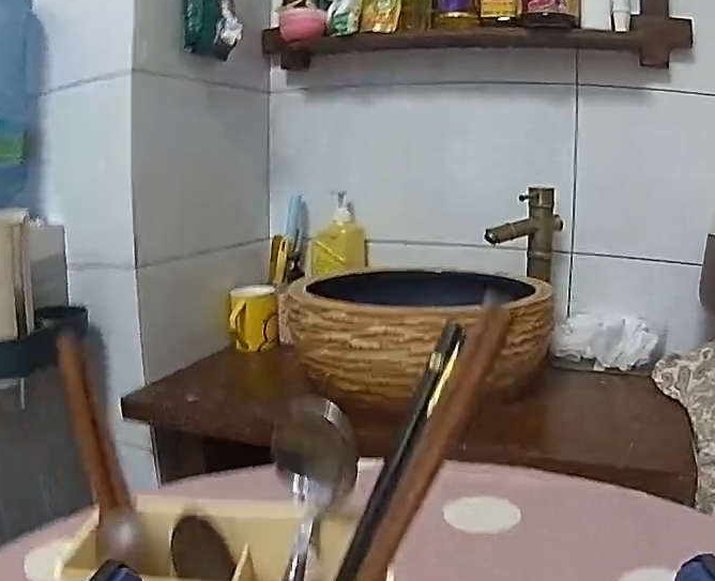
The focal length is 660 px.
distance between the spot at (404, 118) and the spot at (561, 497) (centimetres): 79.0
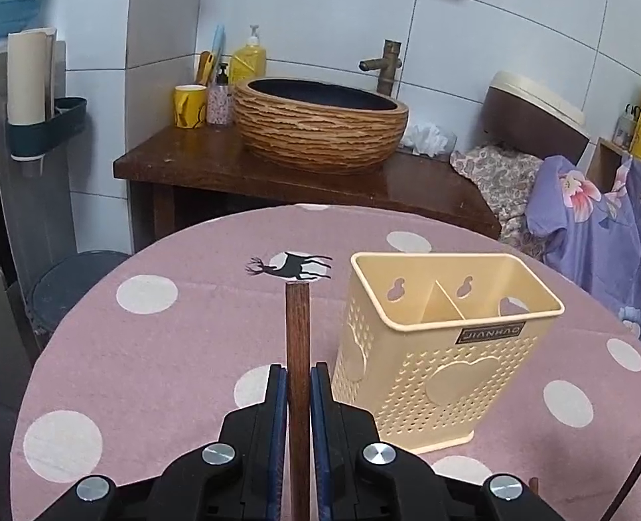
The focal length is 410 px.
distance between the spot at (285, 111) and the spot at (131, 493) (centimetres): 71.9
